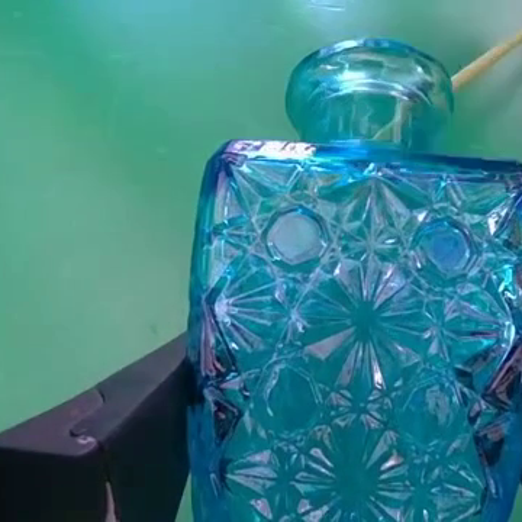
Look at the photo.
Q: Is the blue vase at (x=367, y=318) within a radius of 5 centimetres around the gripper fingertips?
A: Yep
